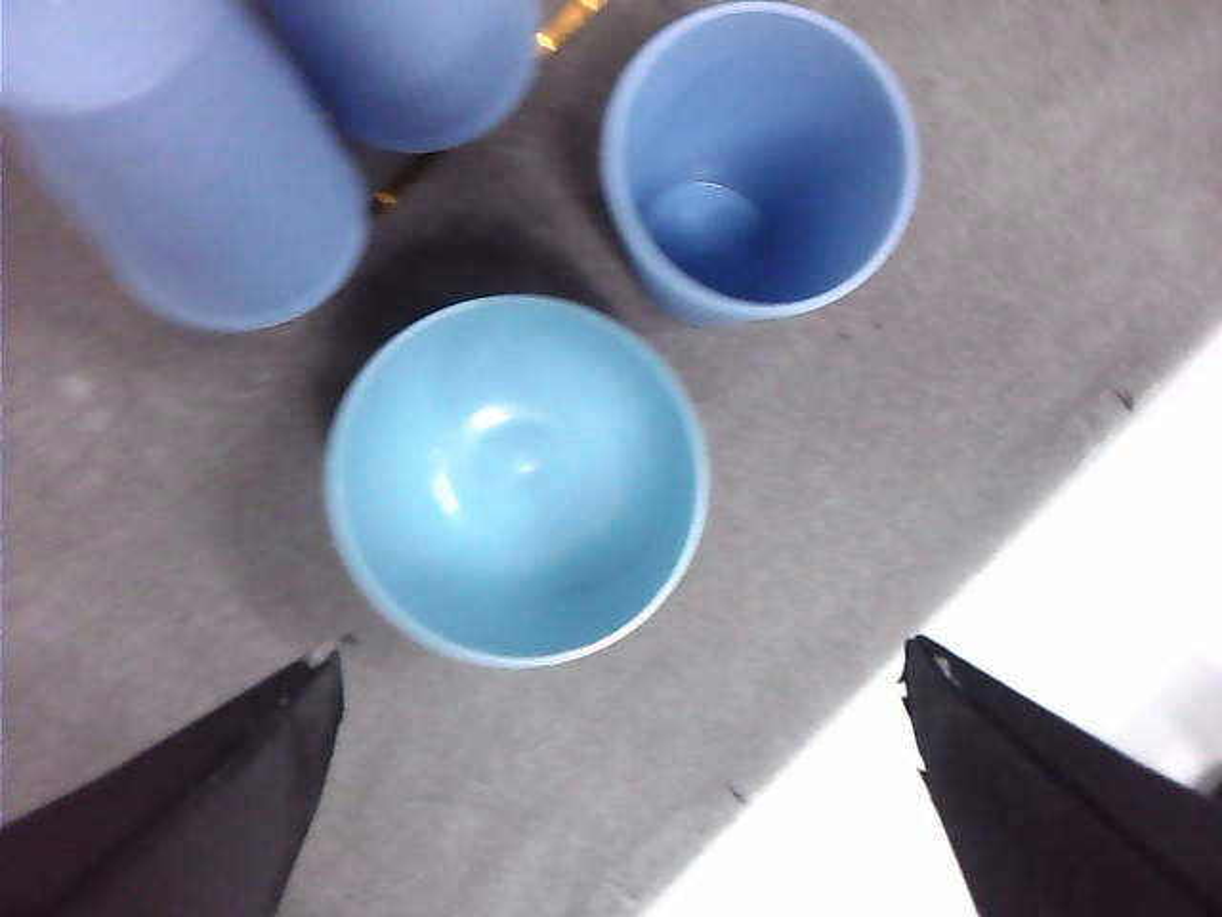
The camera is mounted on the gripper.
Width across the bowl at pixel 516,486, please. (in metres) Answer in JSON.
Answer: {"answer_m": 0.122}
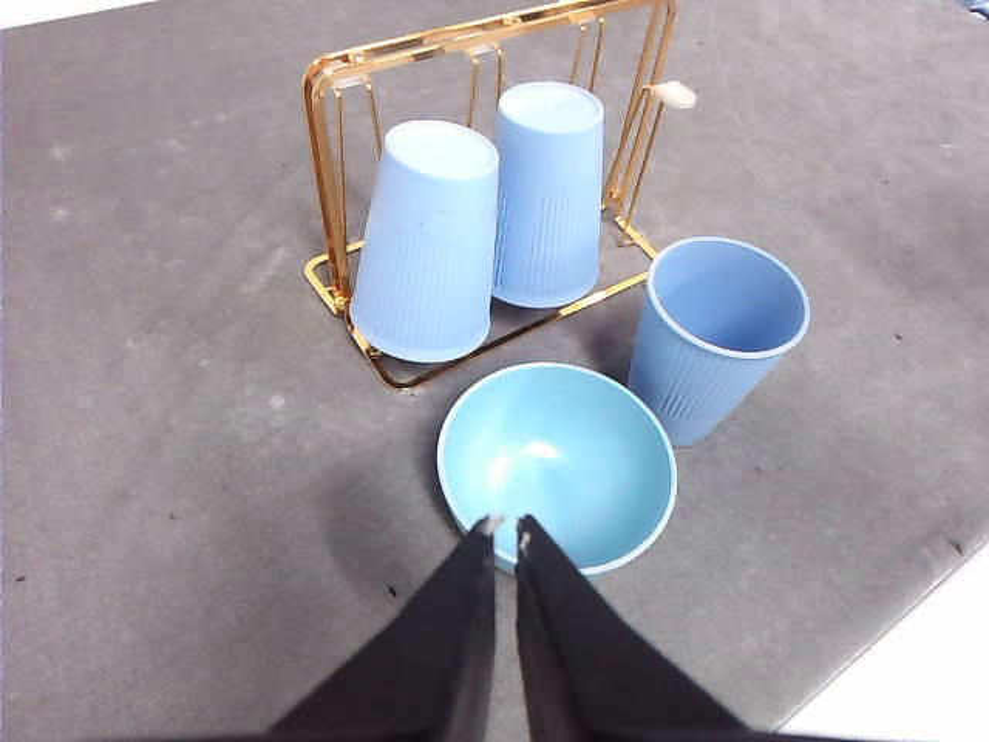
Width across the cup at pixel 421,308, please. (in metres) Answer in JSON.
Answer: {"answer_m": 0.066}
